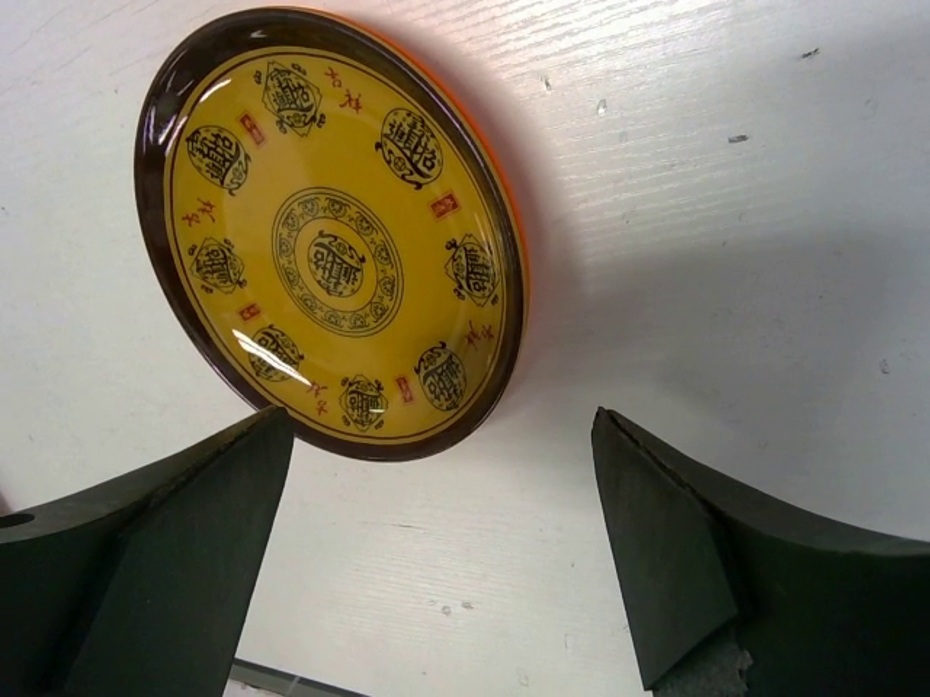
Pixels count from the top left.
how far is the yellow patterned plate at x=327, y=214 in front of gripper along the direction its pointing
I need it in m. approx. 0.076 metres
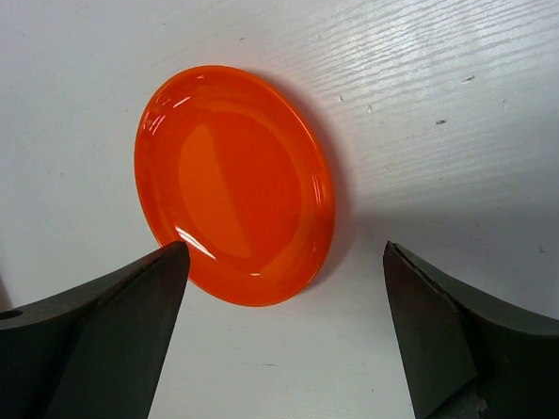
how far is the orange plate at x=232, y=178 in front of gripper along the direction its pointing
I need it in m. approx. 0.078 metres
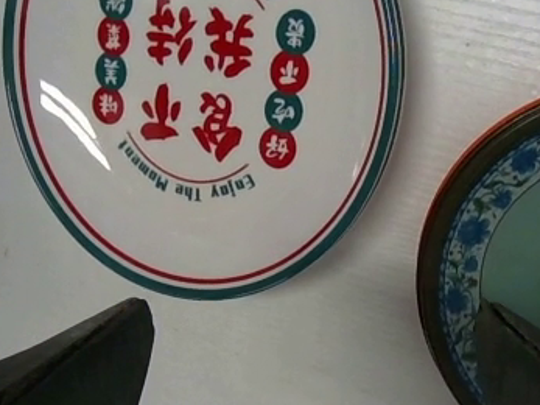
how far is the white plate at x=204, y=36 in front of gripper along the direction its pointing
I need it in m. approx. 0.161 metres
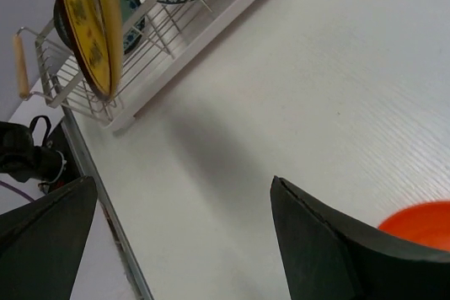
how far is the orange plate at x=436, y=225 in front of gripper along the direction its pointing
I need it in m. approx. 0.049 metres
